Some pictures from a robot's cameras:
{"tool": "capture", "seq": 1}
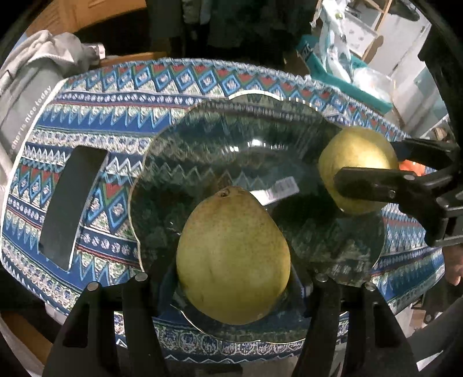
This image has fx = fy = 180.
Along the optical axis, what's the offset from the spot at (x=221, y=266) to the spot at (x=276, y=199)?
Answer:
119 mm
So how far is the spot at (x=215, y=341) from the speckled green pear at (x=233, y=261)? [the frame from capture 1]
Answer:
119 mm
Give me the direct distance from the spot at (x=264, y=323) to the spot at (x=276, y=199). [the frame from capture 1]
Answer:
129 mm
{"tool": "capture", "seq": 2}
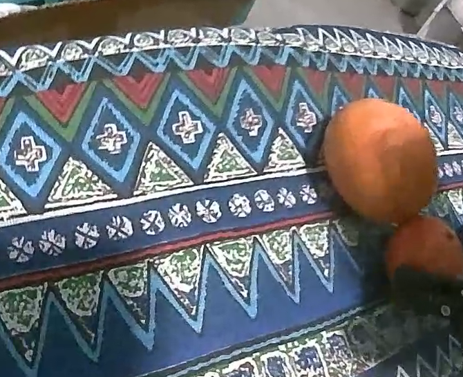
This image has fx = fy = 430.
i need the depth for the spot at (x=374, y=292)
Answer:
214 mm
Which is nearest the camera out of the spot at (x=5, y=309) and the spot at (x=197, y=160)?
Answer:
The spot at (x=5, y=309)
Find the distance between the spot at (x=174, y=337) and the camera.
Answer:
158 mm
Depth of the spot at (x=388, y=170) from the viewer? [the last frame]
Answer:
197 mm
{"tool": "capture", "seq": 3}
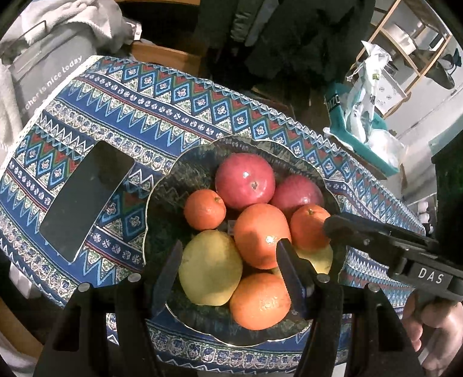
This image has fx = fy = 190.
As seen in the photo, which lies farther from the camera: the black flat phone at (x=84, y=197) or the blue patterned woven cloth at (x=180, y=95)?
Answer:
The blue patterned woven cloth
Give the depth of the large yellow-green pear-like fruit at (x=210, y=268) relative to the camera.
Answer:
153 mm
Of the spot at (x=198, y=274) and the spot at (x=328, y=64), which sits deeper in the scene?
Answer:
The spot at (x=328, y=64)
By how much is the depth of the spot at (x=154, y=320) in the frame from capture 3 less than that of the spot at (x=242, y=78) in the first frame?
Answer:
86 mm
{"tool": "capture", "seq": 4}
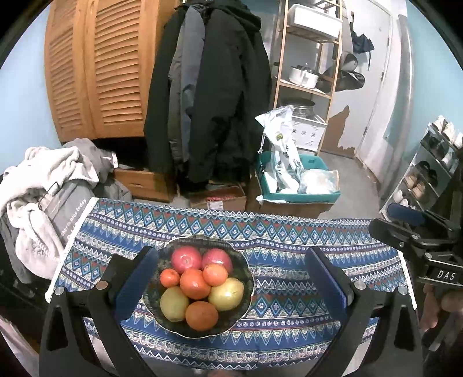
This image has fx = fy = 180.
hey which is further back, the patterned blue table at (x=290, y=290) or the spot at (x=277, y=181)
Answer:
The spot at (x=277, y=181)
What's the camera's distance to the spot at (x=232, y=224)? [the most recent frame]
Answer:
492 mm
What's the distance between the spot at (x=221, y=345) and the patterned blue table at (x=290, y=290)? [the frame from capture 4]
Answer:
203 mm
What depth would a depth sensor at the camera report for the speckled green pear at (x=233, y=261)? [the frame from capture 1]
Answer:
70 mm
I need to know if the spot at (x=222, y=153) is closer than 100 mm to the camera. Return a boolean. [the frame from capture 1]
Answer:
False
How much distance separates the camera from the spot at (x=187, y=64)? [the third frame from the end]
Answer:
206 mm
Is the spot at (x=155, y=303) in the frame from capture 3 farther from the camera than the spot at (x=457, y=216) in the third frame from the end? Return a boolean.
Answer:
False
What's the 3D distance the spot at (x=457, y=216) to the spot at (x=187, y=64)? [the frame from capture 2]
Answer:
206 mm
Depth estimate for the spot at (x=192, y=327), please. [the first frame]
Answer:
125 mm
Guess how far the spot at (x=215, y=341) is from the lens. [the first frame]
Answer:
121 mm
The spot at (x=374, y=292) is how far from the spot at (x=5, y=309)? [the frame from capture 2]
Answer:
179 mm
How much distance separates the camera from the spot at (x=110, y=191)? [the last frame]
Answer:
776 mm
